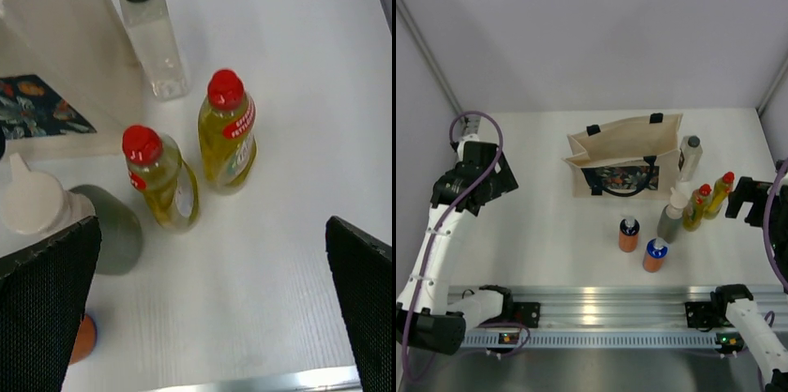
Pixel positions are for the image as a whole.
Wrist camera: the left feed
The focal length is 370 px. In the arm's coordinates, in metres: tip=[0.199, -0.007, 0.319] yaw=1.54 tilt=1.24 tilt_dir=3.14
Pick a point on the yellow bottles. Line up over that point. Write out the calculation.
Yellow bottles: pixel (160, 176)
Where the gripper would land: (230, 280)
Error right in the picture: about -0.054 m
Error up in the picture: about 0.069 m
Picture right, in the arm's axes = (cos(yaw), sin(yaw)) = (cos(1.54), sin(1.54)) = (0.031, 1.000)
Picture up, in the arm's axes = (-sin(yaw), cos(yaw)) = (-1.000, 0.031)
Move = error right * picture right + error up * picture up = -0.054 * (0.031, 1.000) + 0.069 * (-1.000, 0.031) = (-0.071, -0.052) m
New position = tip + move = (0.199, -0.007) + (-0.071, -0.052) = (0.128, -0.059) m
Length of the move = sqrt((-0.071)^2 + (-0.052)^2) = 0.088 m
Already lined up (within 0.02 m)? 0.088 >= 0.02, so no
